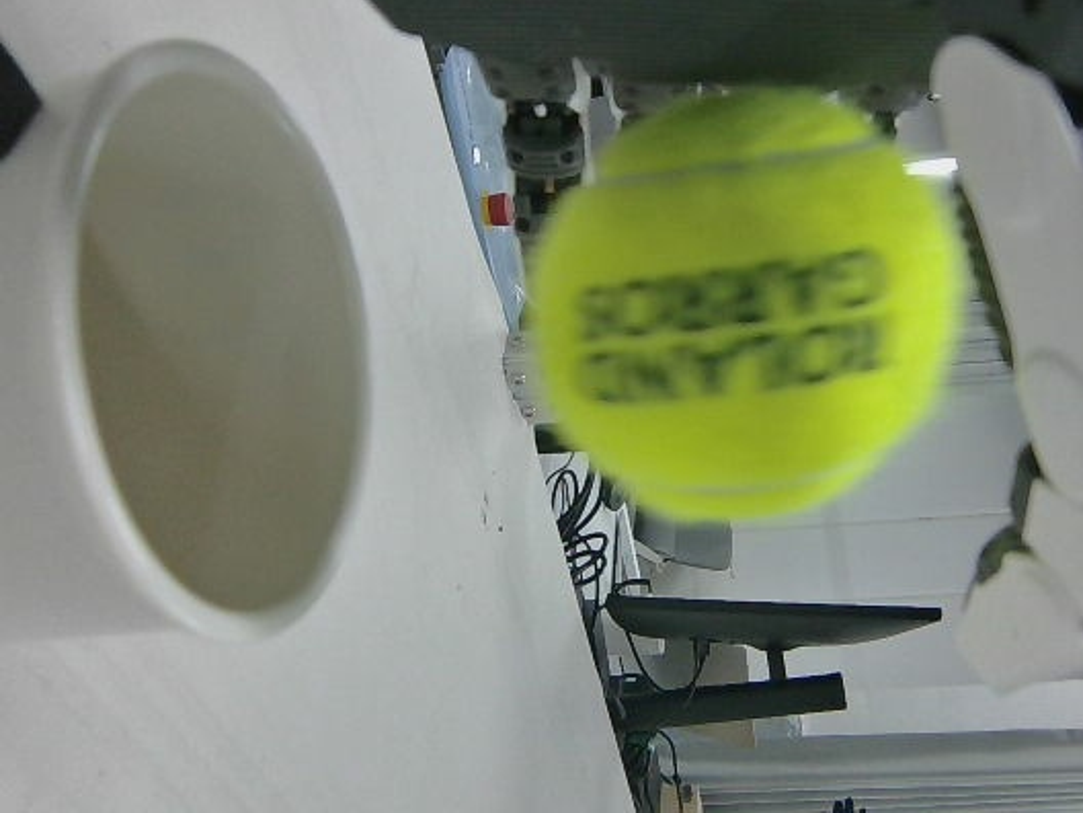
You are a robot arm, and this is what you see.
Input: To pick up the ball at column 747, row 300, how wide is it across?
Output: 4.7 centimetres.
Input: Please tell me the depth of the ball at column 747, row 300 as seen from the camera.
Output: 10.0 centimetres.
